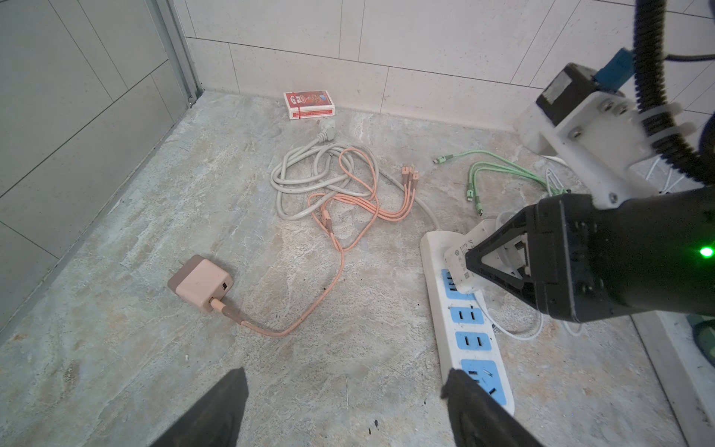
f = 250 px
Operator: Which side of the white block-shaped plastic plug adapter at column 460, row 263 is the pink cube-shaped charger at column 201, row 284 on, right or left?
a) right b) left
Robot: b
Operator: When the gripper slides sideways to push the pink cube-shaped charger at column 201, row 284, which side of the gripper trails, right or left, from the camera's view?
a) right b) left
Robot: a
